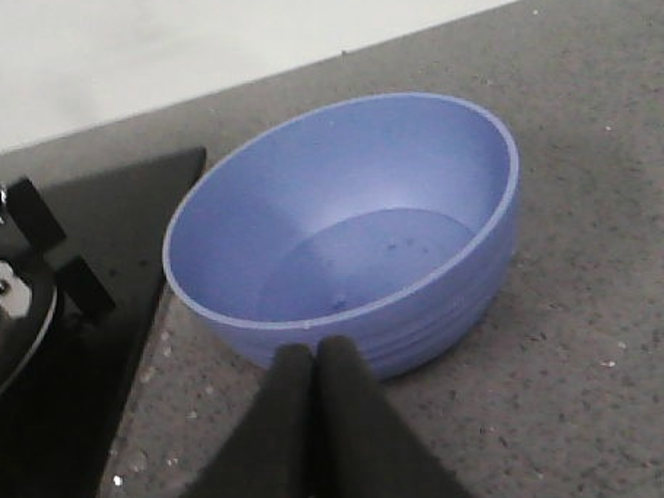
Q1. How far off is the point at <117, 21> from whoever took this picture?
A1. Roughly 57.6 centimeters from the viewpoint.

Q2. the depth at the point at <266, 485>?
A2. 7.5 centimeters or so.

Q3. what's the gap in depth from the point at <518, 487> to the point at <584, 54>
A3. The point at <584, 54> sits 19.8 centimeters further back.

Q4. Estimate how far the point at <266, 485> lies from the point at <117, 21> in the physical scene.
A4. 56.9 centimeters

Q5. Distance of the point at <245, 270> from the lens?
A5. Looks like 34.3 centimeters.

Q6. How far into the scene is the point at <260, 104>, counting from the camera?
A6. Roughly 54.3 centimeters.

